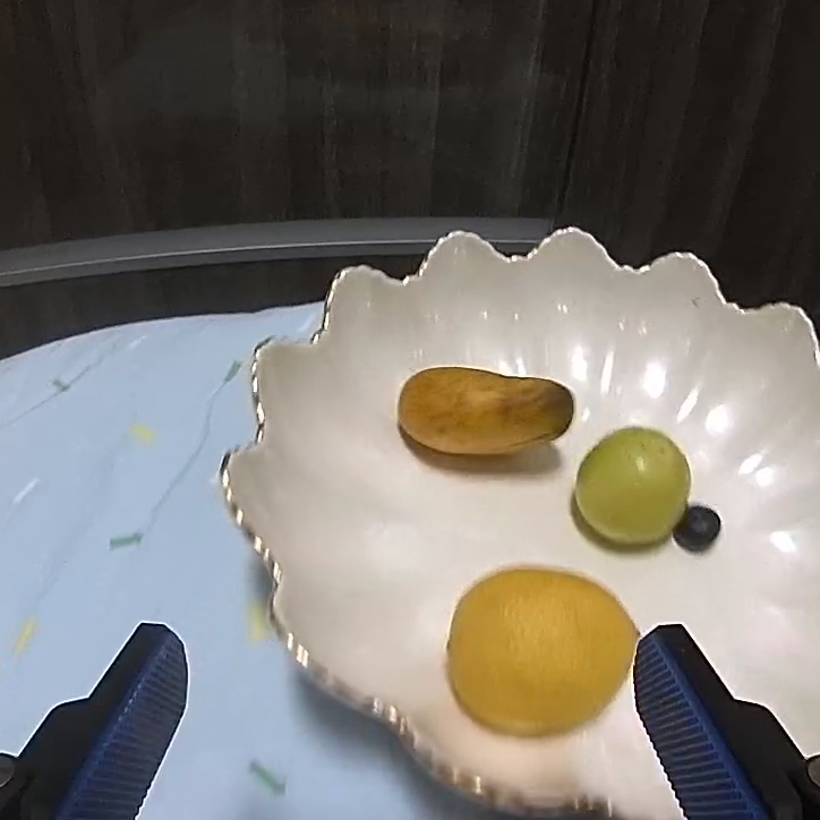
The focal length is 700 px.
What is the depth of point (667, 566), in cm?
27.5
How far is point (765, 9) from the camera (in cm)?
44.6
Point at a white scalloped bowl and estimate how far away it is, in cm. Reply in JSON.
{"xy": [813, 587], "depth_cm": 25.6}
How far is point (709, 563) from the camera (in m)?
0.28
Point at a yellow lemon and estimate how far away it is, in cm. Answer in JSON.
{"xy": [538, 651], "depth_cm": 19.5}
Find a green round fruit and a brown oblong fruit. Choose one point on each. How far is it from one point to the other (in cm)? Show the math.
Green round fruit: pixel (630, 485), depth ≈ 26.0 cm
Brown oblong fruit: pixel (484, 410), depth ≈ 28.2 cm
Difference across the image ≈ 6.3 cm
Depth difference = 28.2 - 26.0 = 2.2 cm
Distance = √(difference across the image² + depth difference²) = √(6.3² + 2.2²) = 6.7 cm
